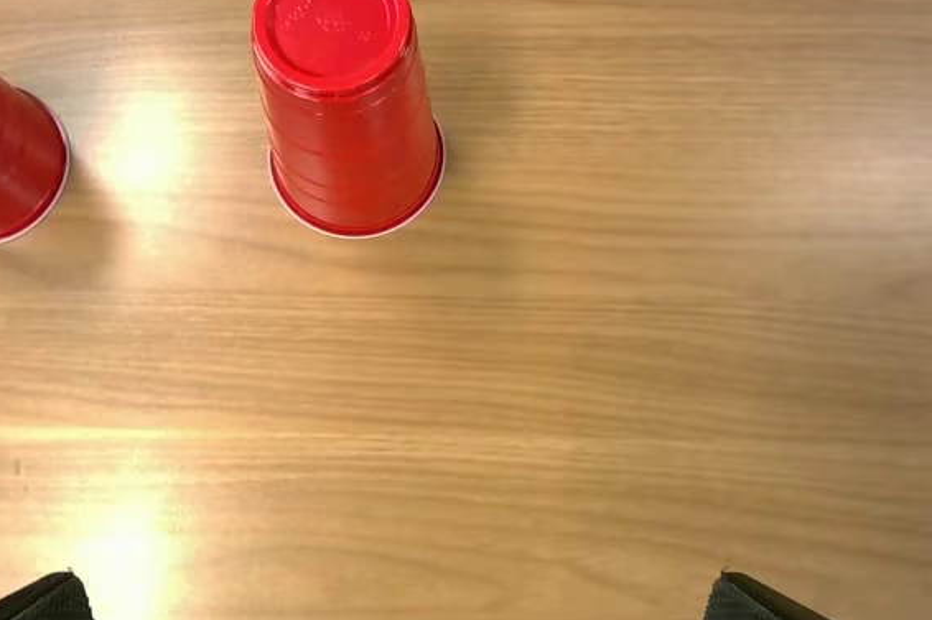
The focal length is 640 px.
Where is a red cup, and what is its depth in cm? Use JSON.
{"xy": [356, 135], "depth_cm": 26.5}
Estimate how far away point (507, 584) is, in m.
0.324
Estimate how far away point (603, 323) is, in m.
0.339
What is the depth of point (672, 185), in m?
0.348
